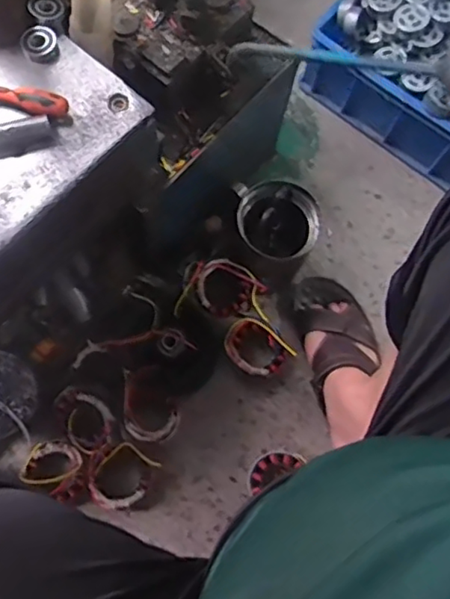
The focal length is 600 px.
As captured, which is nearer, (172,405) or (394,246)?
(172,405)

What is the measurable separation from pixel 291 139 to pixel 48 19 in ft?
1.886

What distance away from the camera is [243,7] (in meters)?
0.718

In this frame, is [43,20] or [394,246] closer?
[43,20]

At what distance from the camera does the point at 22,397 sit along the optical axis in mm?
848

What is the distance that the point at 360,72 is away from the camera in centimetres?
98.8

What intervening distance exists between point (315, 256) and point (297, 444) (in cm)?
30.7

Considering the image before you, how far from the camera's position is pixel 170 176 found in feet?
2.443

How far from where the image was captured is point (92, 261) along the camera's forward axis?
874mm

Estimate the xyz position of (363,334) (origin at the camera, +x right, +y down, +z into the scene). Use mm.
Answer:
(209, 52, 929)

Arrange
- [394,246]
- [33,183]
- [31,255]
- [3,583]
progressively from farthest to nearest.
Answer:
[394,246] → [31,255] → [33,183] → [3,583]

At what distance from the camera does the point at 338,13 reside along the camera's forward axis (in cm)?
98.3

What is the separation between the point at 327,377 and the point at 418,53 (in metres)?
0.536

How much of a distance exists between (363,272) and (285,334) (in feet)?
0.566

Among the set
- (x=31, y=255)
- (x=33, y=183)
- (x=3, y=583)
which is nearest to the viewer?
(x=3, y=583)

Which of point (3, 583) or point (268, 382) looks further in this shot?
point (268, 382)

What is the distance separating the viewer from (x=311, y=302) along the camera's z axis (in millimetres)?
964

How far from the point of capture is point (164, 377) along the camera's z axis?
90.7 cm

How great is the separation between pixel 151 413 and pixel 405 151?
24.79 inches

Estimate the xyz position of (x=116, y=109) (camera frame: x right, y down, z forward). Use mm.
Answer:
(-104, -183, 559)

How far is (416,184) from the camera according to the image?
1072mm

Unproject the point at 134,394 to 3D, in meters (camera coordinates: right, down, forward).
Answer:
(-0.135, 0.141, 0.893)

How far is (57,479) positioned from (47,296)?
0.276 metres
